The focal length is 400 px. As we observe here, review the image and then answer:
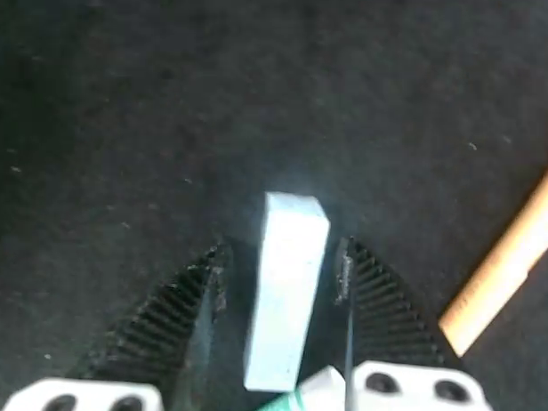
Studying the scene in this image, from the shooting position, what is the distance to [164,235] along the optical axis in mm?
125

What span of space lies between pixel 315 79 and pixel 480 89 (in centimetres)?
4.9

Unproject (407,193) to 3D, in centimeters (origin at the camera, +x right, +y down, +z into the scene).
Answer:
(4.2, -0.4, 12.8)

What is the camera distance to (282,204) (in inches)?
4.54

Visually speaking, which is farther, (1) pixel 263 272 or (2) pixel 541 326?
(2) pixel 541 326

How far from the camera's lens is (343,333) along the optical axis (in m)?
0.145

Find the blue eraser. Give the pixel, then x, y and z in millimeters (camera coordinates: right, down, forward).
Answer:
(287, 288), at (4, 24, 118)

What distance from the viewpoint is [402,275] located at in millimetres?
138

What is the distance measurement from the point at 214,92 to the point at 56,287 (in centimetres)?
7.9

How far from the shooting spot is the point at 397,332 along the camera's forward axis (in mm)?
93

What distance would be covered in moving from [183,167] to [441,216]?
8.3 cm

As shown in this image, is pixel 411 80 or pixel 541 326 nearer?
pixel 411 80

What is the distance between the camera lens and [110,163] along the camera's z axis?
0.115 m

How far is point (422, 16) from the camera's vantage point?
4.29 inches

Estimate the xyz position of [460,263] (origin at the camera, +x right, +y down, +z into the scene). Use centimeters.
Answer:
(6.3, 2.0, 13.9)

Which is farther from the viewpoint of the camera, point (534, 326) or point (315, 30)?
point (534, 326)

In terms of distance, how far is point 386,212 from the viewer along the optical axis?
0.129 metres
